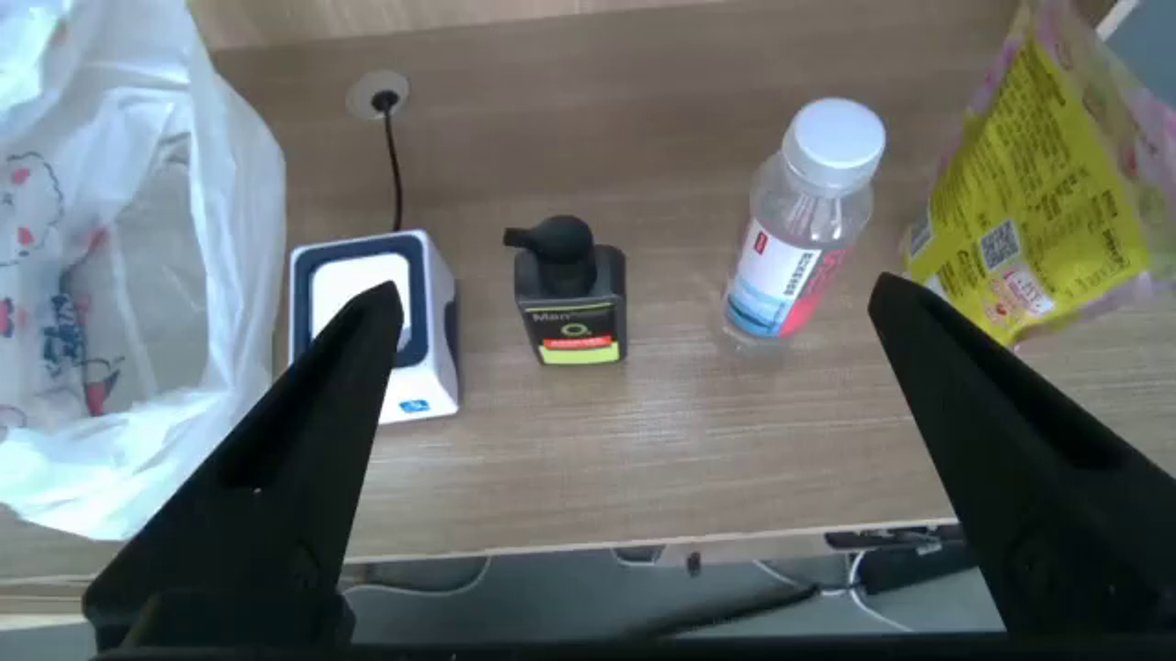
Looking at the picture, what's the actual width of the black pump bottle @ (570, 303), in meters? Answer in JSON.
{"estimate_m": 0.063}

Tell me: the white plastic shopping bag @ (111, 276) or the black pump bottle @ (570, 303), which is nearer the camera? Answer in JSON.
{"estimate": "black pump bottle"}

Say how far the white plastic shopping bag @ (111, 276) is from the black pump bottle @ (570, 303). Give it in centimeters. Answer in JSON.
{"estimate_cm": 40.1}

